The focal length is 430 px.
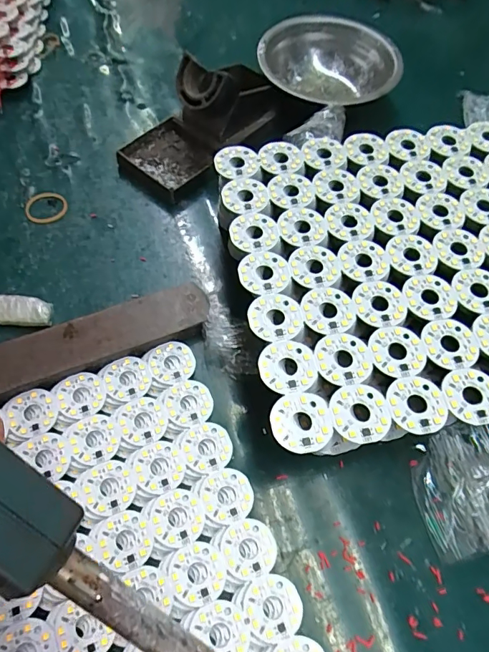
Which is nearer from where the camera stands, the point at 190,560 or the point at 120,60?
the point at 190,560

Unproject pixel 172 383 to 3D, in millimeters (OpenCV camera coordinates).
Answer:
(-47, 38, 282)

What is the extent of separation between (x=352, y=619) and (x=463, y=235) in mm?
237

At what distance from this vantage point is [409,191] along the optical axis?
302 mm

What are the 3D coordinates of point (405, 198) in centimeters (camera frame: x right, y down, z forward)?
(10.5, -8.3, 29.7)

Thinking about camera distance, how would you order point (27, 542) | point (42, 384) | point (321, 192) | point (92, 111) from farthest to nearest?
point (92, 111), point (321, 192), point (42, 384), point (27, 542)

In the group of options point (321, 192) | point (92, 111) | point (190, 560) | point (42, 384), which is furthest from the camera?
point (92, 111)

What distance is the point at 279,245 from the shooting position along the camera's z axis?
27.4cm

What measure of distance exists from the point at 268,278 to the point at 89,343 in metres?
0.124

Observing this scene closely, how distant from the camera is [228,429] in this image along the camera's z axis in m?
0.275

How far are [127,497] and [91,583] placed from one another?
0.404 ft

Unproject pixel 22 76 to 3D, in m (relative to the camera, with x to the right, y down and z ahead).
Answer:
(-0.207, -0.231, 0.404)

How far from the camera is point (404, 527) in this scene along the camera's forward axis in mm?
259

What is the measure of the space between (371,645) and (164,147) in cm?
39.0

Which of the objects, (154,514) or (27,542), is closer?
(27,542)

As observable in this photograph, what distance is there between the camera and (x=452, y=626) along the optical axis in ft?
0.772

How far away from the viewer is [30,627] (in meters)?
0.208

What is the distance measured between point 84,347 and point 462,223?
258mm

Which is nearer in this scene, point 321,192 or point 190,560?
point 190,560

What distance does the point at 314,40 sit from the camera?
0.441 metres

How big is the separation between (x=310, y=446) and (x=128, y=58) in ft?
1.416

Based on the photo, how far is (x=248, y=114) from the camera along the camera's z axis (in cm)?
38.3

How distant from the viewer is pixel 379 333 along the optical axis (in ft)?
0.814
